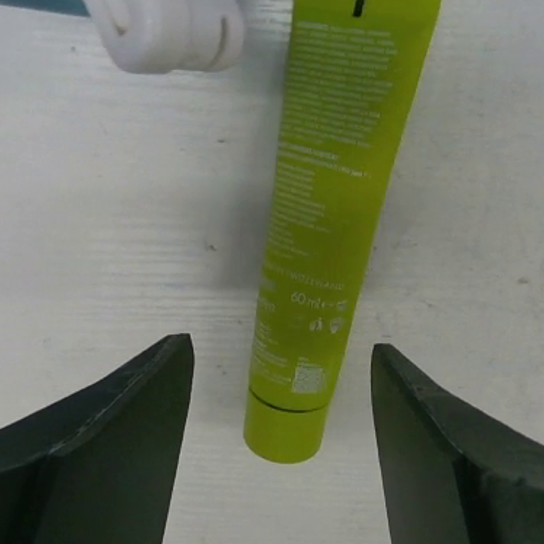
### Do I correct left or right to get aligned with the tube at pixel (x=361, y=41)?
Right

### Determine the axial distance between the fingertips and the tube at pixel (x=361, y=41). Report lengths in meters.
0.070 meters

